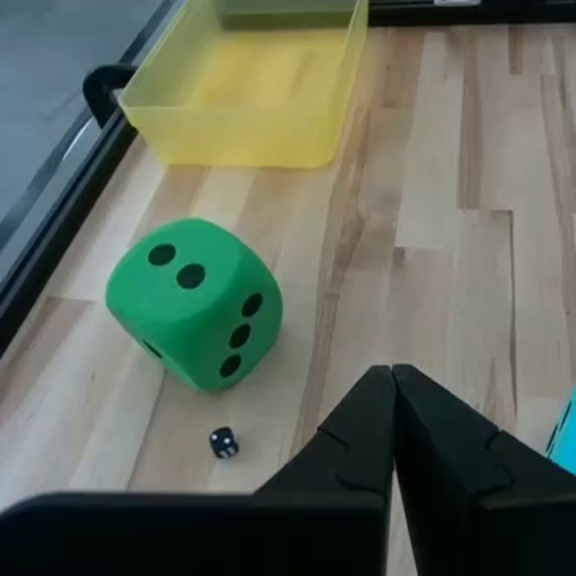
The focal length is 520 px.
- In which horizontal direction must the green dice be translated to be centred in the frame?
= right
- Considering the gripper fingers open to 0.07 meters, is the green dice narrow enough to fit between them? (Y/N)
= N.
